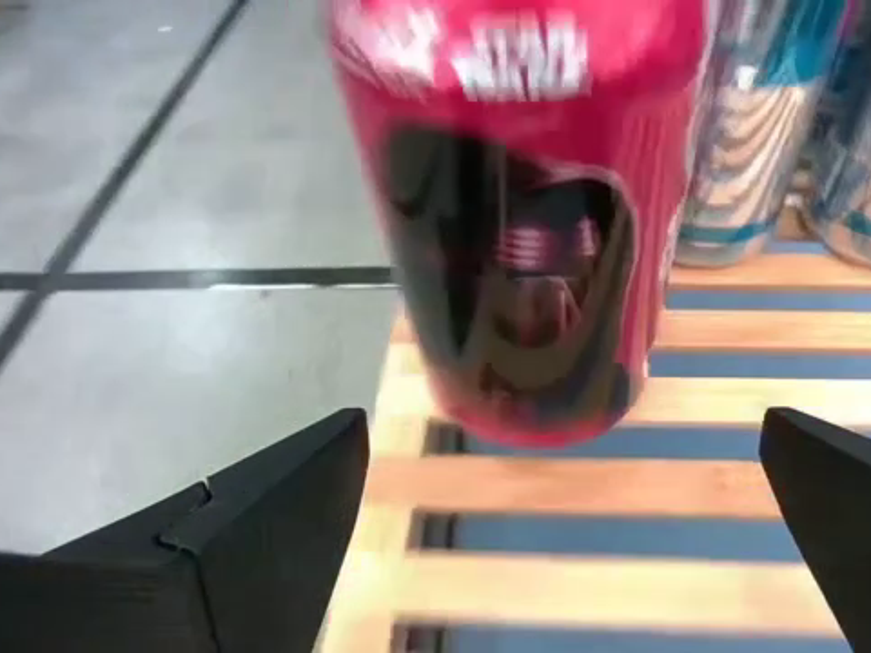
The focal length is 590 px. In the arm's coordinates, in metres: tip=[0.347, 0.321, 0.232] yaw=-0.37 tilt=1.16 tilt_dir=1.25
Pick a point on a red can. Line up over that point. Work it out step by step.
Red can: pixel (516, 216)
Spot straight below the gripper: (578, 586)
Error right in the image ≈ -0.006 m
Error up in the image ≈ 0.026 m
Image right, in the arm's axes = (cos(yaw), sin(yaw)) = (cos(-0.37), sin(-0.37)) = (0.932, -0.362)
Image up, in the arm's axes = (-sin(yaw), cos(yaw)) = (0.362, 0.932)
Move = error right · image right + error up · image up = -0.006 · (0.932, -0.362) + 0.026 · (0.362, 0.932) = (0.004, 0.026) m
New position = tip + move = (0.347, 0.321) + (0.004, 0.026) = (0.351, 0.347) m
Distance to move = √(0.004² + 0.026²) = 0.026 m
Already lined up (within 0.02 m)? 0.026 ≥ 0.02, so no
